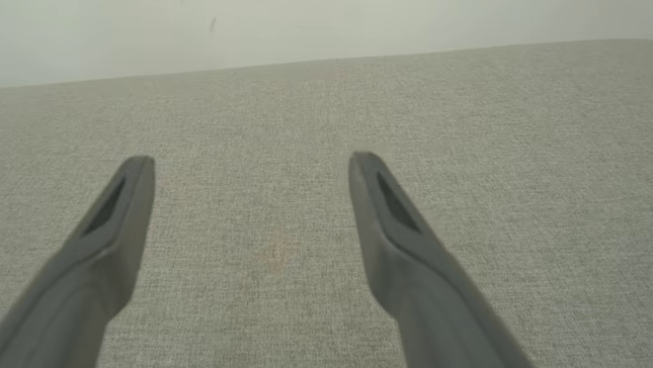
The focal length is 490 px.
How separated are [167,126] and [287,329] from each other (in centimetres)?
20.1

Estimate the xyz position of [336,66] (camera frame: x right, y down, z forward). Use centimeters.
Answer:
(1.0, -10.9, 44.6)

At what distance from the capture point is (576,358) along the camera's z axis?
19.9cm

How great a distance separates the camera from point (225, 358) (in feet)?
0.657

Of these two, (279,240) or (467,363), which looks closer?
(467,363)

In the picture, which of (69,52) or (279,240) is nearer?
(279,240)

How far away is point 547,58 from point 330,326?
13.32 inches

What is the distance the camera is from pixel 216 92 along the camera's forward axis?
0.405 m

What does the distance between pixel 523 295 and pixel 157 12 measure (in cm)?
54.6

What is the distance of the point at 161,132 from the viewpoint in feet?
1.116

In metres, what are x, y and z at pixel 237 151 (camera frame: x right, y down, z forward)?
(-0.058, -0.021, 0.314)

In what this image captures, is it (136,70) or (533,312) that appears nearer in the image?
(533,312)

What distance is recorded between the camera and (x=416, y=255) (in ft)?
0.277

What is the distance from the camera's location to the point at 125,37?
605 mm

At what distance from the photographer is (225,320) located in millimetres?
213

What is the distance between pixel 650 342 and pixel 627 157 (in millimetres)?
133

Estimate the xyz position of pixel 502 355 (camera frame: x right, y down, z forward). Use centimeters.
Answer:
(2.3, 2.3, 6.8)

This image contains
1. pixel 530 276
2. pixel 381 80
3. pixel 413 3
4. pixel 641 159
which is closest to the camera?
pixel 530 276

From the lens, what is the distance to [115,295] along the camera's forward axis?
0.084 meters

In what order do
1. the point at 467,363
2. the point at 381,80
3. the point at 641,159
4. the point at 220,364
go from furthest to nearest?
the point at 381,80
the point at 641,159
the point at 220,364
the point at 467,363

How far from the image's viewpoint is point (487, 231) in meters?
0.250

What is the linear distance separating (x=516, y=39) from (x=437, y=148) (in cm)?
39.3
